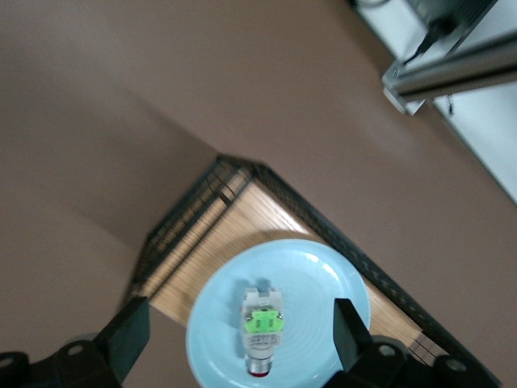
Operator: How much approach distance remains between the fingertips and the plate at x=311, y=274 (cm)?
Robot: approximately 13.8 cm
Operator: Is the plate on the gripper's line, within 2.7 cm? Write 1 for yes and 0 for no.
Robot: 0
